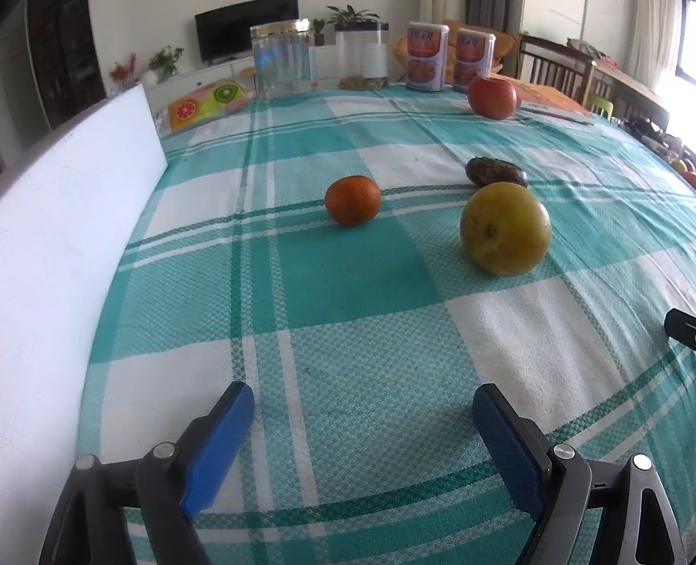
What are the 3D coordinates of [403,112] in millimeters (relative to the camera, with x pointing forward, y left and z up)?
(329, -64, 206)

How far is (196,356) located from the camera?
12.7 centimetres

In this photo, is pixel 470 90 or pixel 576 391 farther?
pixel 470 90

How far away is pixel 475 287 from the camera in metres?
0.15

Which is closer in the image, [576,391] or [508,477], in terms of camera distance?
[508,477]

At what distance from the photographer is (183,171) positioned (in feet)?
0.84

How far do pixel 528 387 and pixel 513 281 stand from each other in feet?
0.20

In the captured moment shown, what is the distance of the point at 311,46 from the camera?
0.34 meters

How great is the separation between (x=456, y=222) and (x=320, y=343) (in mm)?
114

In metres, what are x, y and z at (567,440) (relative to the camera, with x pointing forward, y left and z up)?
(0.091, -0.090, -0.063)

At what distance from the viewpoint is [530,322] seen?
13.2cm

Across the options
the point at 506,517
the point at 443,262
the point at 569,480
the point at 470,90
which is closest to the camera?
the point at 569,480

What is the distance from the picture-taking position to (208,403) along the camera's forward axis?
0.370 ft

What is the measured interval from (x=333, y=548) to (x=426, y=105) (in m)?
0.44

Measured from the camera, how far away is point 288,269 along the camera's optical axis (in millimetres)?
161

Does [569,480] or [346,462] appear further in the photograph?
[346,462]

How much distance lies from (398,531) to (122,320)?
173 mm

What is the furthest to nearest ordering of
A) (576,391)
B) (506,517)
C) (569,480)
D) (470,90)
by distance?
1. (470,90)
2. (576,391)
3. (506,517)
4. (569,480)

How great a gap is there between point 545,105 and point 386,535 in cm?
58.0

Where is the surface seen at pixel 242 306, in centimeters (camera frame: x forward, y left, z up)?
(14.6, 5.2, -1.1)

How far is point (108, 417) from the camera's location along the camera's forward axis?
0.344 ft

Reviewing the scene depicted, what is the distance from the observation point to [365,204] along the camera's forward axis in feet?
0.55

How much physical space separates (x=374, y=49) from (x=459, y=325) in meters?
0.44
